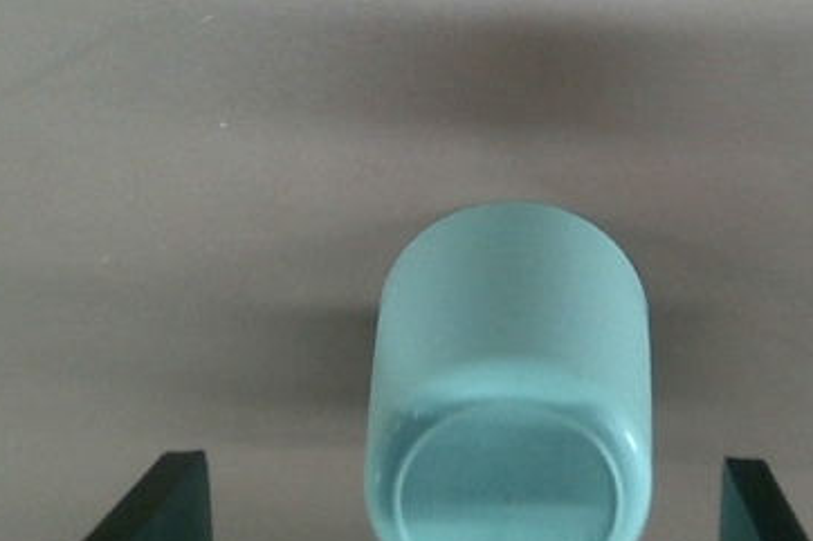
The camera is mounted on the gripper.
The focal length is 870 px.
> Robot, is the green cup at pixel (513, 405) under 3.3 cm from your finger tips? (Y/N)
Y
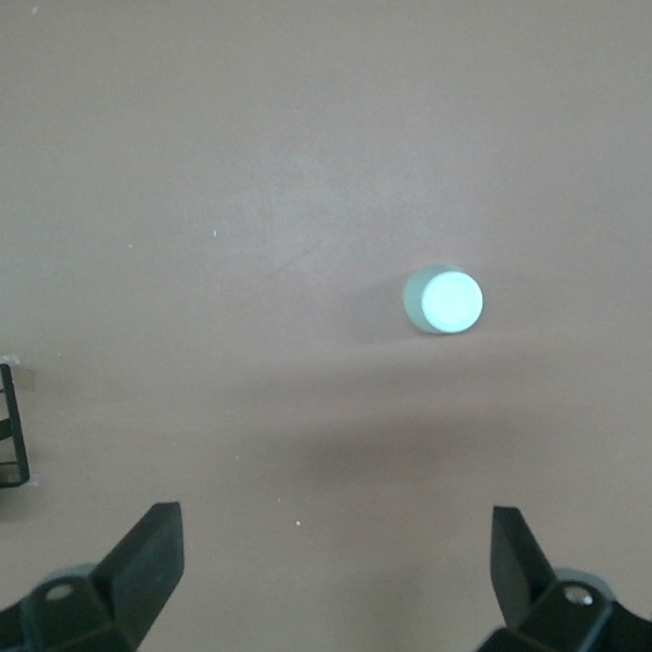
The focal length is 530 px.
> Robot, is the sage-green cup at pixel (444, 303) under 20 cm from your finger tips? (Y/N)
N
